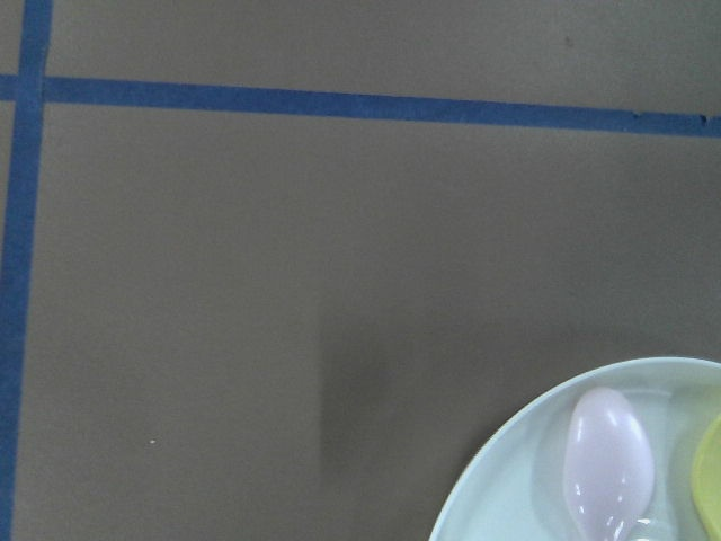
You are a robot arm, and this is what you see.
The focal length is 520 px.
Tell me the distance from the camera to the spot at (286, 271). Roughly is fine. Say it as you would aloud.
One hundred ninety-one millimetres
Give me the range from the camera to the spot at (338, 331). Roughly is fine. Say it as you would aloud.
One hundred ninety-one millimetres
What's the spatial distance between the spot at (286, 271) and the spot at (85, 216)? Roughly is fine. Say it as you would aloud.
Seventy-two millimetres
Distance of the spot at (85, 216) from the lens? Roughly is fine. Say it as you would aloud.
One hundred eighty-three millimetres
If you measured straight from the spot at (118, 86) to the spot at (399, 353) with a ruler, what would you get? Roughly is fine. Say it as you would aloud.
One hundred forty-one millimetres
